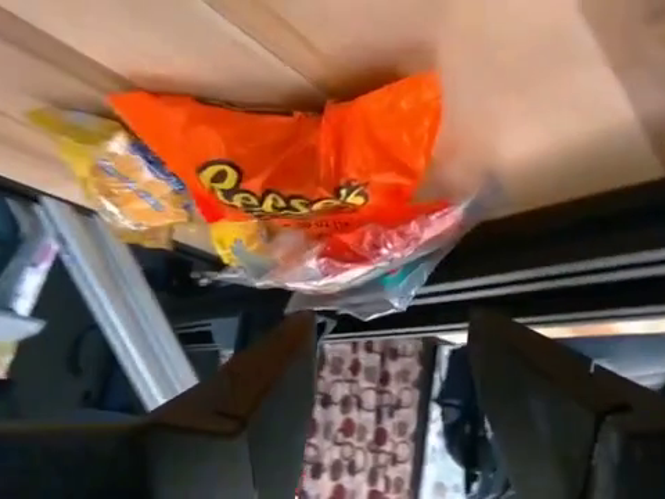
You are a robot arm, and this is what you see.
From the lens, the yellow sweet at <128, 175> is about 125 mm away.
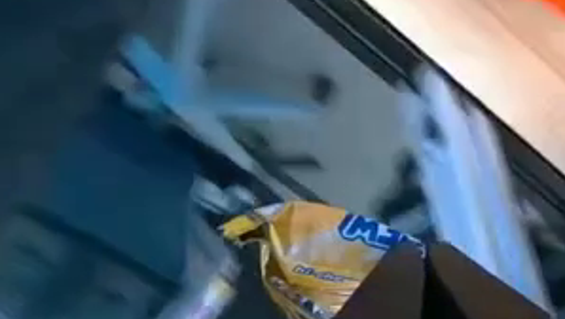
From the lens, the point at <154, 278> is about 1276 mm away.
